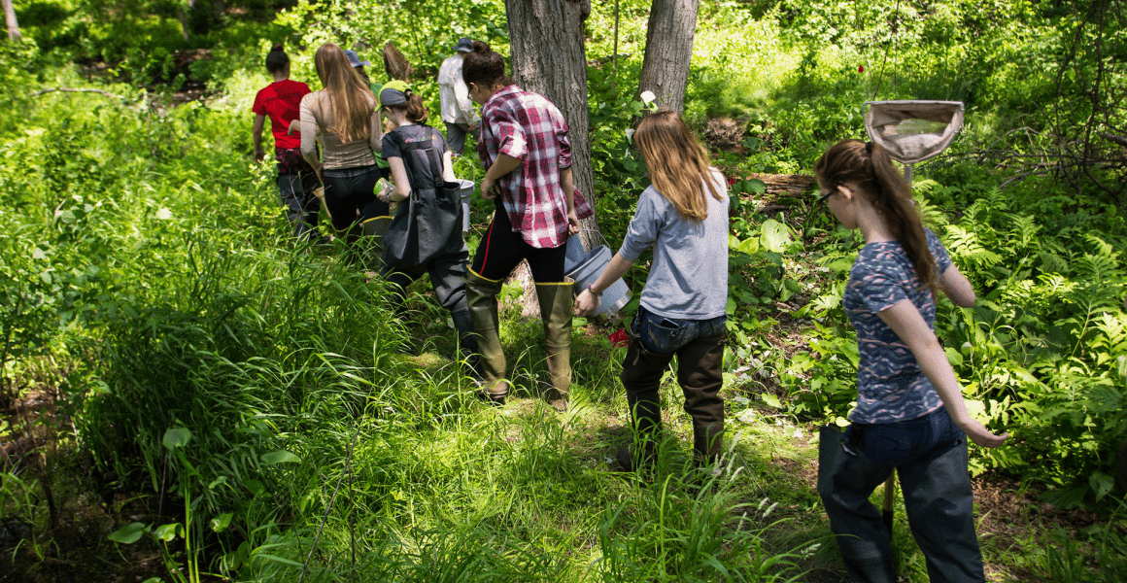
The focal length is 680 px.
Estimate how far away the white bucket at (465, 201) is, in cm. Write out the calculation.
Opposite edges: (461, 179), (467, 231)
Actual size ≈ 32.2 cm
Apparent size = √((467 − 461)² + (231 − 179)²) = 52 px
Depth = focal length × actual size ÷ apparent size = 680 × 32.2 ÷ 52 = 421.1 cm
